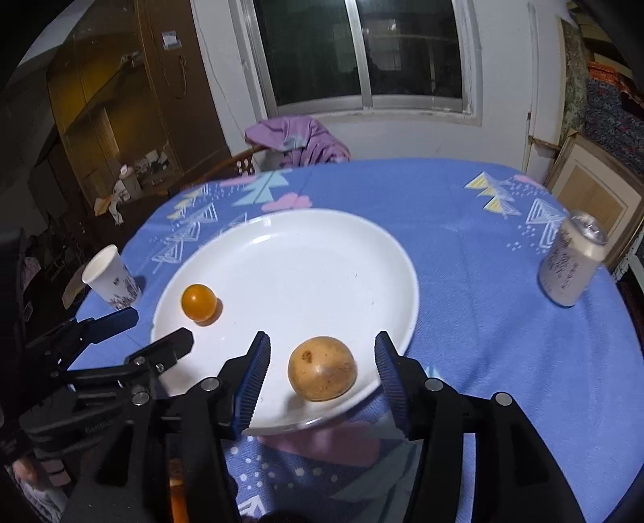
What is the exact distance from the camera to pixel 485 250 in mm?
252

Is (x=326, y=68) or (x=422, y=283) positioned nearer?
(x=422, y=283)

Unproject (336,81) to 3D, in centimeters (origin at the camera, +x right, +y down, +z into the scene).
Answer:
(6.7, -102.8, 102.2)

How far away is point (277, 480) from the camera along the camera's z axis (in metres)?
0.13

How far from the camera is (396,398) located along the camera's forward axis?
0.07m

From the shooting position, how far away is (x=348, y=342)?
7.81 inches

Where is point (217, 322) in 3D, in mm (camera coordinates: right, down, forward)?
(-109, 49, 235)

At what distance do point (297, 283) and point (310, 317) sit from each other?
4.8cm

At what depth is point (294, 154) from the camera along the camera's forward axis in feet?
3.06

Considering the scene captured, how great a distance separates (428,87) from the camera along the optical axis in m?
0.92

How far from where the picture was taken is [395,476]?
0.12 metres

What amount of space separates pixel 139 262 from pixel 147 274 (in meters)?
0.06

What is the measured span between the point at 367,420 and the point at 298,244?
0.21m

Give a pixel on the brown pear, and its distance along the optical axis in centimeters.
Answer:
(322, 369), 14.5 centimeters

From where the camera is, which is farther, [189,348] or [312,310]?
[312,310]

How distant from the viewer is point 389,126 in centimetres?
104.2

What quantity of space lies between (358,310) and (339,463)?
0.432 ft
